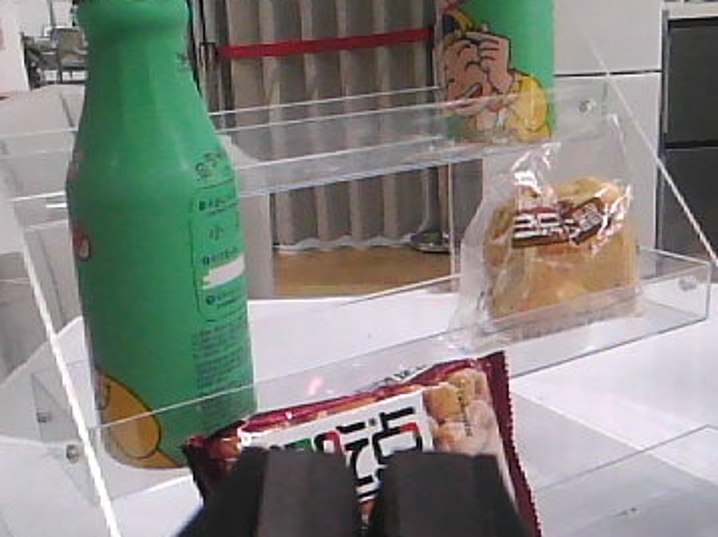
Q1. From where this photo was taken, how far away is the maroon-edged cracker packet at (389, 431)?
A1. 38.0 cm

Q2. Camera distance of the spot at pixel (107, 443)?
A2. 38.5 cm

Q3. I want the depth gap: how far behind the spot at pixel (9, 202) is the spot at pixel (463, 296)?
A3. 9.2 cm

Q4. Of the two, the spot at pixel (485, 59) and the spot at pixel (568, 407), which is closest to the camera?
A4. the spot at pixel (485, 59)

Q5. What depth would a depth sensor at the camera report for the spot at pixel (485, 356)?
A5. 42.0 cm

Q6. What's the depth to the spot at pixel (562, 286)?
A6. 47.8 cm

